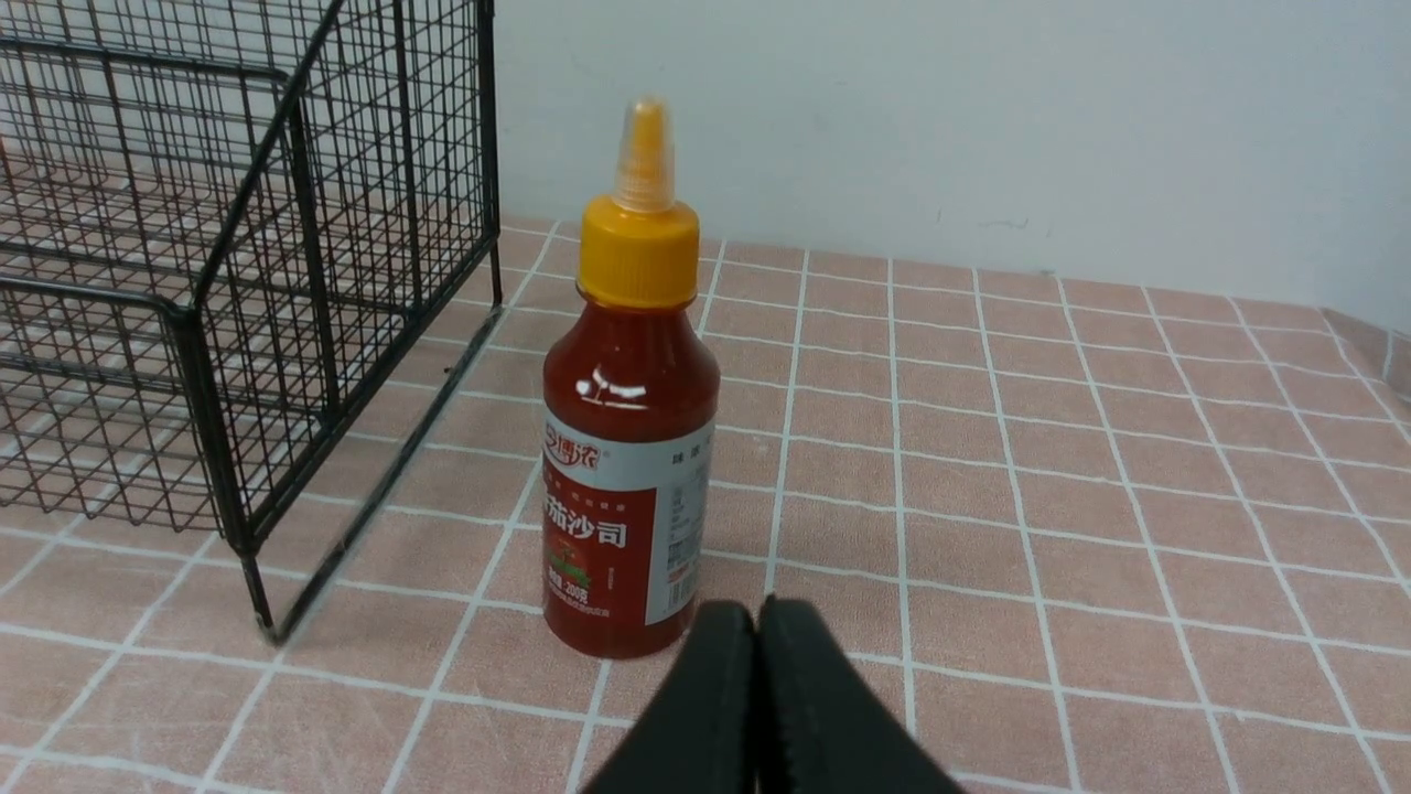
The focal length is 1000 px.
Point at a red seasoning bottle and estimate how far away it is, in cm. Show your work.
Position in the image: (629, 442)
Endpoints: (542, 379), (720, 380)
Span in the image = sqrt((720 - 542)^2 + (380 - 379)^2) = 178 px
Physical span: about 5.0 cm
Depth = focal length * physical span / span in the image = 1000 * 5.0 / 178 = 28.1 cm
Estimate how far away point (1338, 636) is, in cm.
36.4
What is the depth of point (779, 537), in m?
0.385
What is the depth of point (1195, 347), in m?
0.542
